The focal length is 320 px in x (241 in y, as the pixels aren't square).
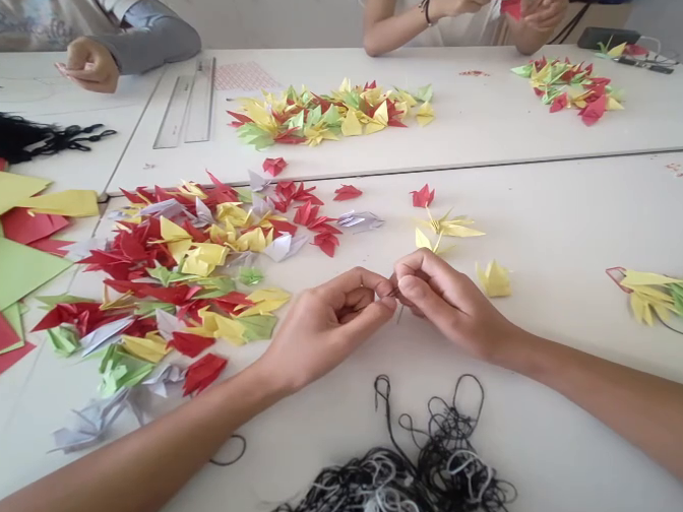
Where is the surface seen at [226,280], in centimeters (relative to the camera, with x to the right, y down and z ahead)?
(-10.8, 2.9, 33.0)

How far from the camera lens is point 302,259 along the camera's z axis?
0.359 m

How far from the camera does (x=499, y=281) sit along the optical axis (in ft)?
1.019

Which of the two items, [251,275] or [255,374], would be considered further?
[251,275]

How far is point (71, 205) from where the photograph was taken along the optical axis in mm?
398

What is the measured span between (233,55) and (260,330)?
0.814 m

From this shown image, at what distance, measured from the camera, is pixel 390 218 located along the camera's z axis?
15.03 inches

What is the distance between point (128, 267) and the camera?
13.76 inches

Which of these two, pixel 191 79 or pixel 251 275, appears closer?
pixel 251 275

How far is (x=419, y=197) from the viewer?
389 millimetres

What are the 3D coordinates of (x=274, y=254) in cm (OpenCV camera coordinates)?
(-6.8, -0.3, 34.9)

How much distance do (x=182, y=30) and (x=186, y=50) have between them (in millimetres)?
45

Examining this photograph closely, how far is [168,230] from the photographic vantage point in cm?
33.5

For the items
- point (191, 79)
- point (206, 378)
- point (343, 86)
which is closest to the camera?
point (206, 378)

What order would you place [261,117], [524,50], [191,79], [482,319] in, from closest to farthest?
[482,319] < [261,117] < [191,79] < [524,50]

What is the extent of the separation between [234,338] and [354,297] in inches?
4.48

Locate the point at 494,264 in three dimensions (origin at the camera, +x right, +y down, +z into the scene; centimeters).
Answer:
(15.4, 1.1, 31.1)

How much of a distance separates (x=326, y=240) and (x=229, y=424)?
216mm

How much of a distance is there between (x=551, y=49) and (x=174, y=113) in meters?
0.949

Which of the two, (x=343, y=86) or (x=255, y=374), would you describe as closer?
(x=255, y=374)

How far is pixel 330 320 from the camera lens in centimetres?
24.5

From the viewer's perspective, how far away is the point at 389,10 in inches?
24.88

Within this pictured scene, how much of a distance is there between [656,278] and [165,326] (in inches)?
19.20
